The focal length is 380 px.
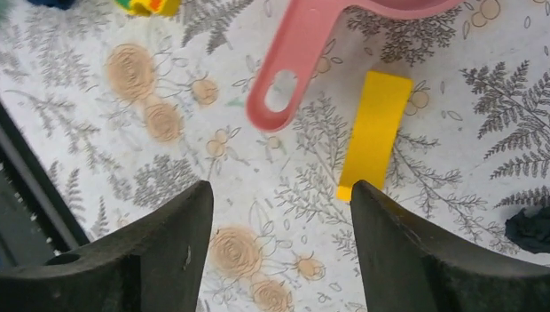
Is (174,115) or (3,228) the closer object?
(174,115)

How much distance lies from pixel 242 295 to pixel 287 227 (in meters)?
0.067

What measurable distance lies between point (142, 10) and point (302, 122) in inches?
4.94

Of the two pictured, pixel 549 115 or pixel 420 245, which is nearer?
pixel 420 245

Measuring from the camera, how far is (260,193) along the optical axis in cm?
26.4

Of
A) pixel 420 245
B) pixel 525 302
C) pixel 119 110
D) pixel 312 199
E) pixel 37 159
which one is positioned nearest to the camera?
pixel 525 302

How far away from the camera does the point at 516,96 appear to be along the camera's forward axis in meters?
0.208

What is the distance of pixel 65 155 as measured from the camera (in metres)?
0.300

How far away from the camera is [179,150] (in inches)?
10.72

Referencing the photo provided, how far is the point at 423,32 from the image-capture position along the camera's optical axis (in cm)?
21.3

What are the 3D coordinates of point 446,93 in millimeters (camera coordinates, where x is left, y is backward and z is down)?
(-99, -217, -36)

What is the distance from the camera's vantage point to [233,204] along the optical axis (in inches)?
10.66

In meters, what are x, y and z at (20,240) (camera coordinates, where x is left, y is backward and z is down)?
(0.217, -0.333, 0.072)

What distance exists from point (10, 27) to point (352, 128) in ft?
0.866

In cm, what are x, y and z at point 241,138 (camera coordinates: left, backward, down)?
(2.2, -25.8, -1.2)

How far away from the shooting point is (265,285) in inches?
11.02

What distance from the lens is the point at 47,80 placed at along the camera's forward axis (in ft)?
0.946

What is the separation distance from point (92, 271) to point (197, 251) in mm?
63

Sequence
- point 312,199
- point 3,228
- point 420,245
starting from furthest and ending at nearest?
1. point 3,228
2. point 312,199
3. point 420,245

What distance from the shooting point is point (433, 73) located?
0.217 m

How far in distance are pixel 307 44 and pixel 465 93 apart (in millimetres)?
96

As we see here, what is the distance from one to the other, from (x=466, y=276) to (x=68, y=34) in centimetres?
29.9

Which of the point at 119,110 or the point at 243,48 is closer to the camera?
the point at 243,48
